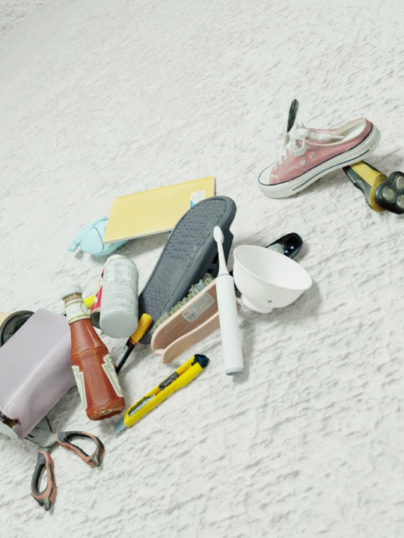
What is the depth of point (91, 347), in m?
0.99
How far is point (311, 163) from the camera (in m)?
1.05
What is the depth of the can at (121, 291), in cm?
108.5
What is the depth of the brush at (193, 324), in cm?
101.5
